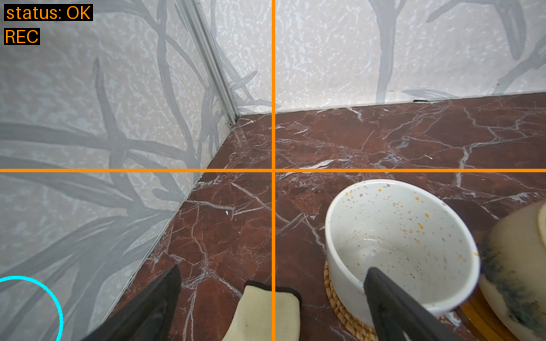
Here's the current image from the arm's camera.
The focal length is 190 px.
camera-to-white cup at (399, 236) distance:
19 cm
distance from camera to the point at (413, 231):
17 cm
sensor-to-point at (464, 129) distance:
31 cm
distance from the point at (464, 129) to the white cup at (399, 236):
25 cm
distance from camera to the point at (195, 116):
46 cm
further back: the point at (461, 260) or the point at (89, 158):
the point at (89, 158)
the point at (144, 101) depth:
35 cm
